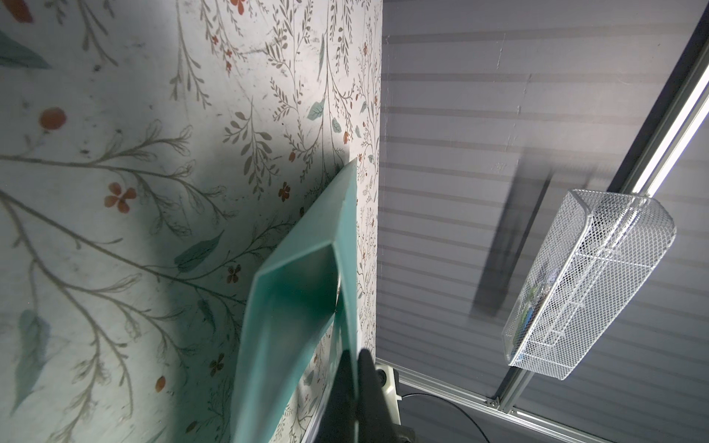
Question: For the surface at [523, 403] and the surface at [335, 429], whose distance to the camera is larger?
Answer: The surface at [523, 403].

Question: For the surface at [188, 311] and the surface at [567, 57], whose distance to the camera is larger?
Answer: The surface at [567, 57].

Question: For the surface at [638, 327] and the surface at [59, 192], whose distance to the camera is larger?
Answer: The surface at [638, 327].

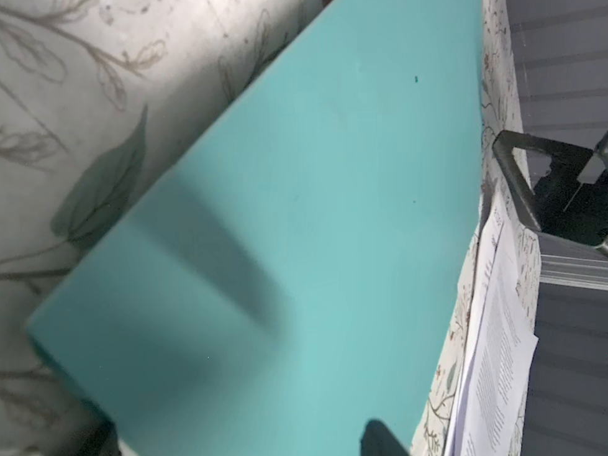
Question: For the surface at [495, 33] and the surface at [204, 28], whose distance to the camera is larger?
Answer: The surface at [495, 33].

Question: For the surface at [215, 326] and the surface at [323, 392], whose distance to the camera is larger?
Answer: The surface at [323, 392].

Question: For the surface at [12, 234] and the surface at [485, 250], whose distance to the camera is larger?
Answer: The surface at [485, 250].

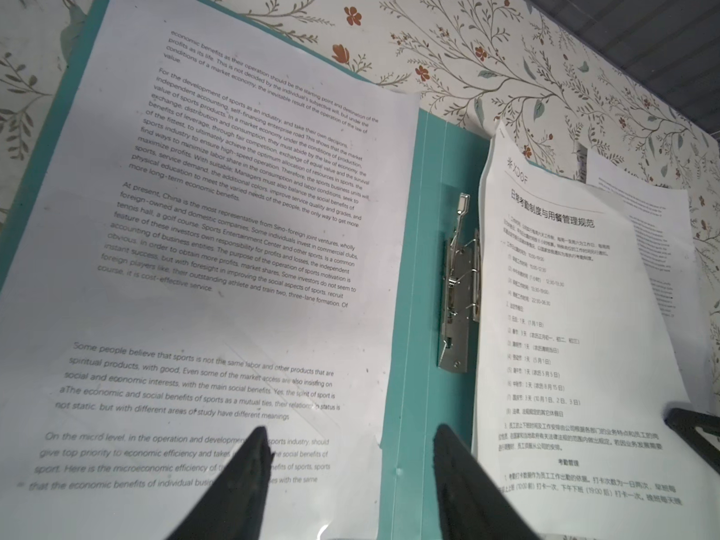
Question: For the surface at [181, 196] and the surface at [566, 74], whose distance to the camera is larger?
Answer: The surface at [566, 74].

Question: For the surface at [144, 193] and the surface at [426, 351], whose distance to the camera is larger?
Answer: The surface at [426, 351].

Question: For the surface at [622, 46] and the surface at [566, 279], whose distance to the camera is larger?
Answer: The surface at [622, 46].

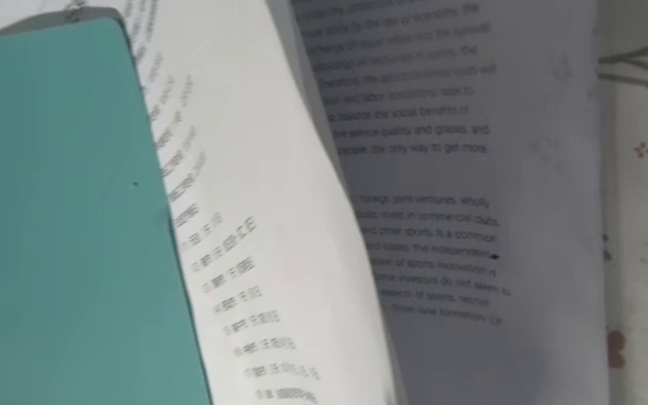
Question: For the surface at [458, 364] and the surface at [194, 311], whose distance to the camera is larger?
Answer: The surface at [194, 311].

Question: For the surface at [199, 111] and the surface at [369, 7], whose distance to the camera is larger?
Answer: The surface at [199, 111].

